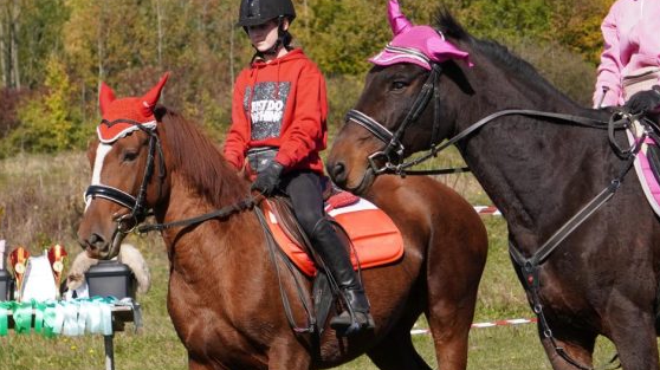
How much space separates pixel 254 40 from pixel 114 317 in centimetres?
493

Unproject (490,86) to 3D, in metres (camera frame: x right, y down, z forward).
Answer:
(0.81, -0.50, 6.83)

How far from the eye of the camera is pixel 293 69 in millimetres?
7627

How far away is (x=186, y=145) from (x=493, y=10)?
4453cm

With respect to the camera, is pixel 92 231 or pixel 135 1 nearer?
pixel 92 231

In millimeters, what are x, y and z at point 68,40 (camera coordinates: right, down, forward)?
(-10106, -5577, 50366)

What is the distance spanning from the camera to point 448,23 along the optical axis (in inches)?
271

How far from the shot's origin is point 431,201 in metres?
8.68

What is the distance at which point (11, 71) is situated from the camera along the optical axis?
181 ft

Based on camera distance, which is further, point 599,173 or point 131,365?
point 131,365

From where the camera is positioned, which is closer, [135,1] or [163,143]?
[163,143]

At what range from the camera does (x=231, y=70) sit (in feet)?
145

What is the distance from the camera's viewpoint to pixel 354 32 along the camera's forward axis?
50.0 metres

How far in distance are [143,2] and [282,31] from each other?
45.2 m

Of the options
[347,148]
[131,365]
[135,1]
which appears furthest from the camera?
[135,1]

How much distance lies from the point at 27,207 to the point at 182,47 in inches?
942

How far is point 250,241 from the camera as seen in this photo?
741 cm

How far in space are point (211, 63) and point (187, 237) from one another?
117 ft

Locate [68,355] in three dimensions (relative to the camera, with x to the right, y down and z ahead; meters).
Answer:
(-3.16, 2.06, 15.82)

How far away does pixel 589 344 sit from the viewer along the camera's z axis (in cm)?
709

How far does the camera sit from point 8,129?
48.6 meters

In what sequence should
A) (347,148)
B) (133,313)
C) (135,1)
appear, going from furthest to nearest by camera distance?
(135,1), (133,313), (347,148)

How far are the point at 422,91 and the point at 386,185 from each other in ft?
6.95
